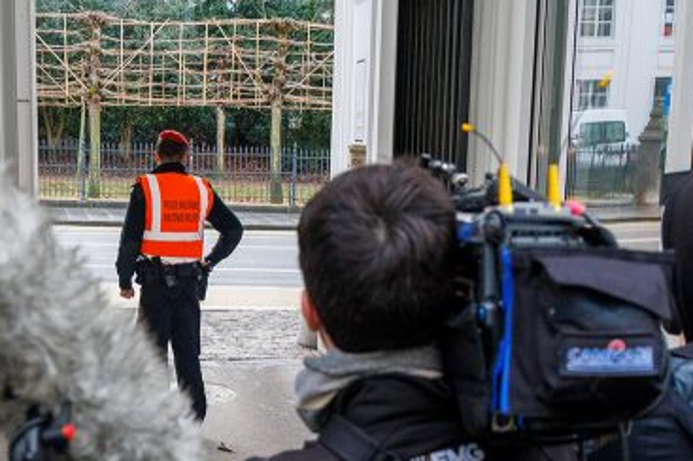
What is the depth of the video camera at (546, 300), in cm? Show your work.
Opposite edges: (503, 165), (503, 441)
Real size: about 32.0 cm
Size in pixels = 441 - 165 = 276 px
Focal length: about 1160 px
Depth = focal length * real size / size in pixels = 1160 * 32.0 / 276 = 134.5 cm
